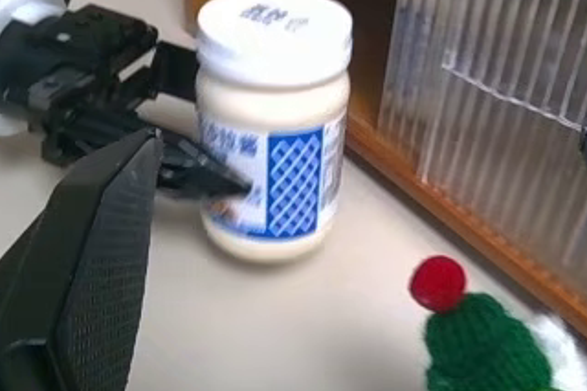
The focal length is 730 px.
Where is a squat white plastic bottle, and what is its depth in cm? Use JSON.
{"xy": [274, 46], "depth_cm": 24.6}
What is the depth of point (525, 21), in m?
0.258
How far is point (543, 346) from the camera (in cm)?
17.8
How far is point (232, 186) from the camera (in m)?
0.265
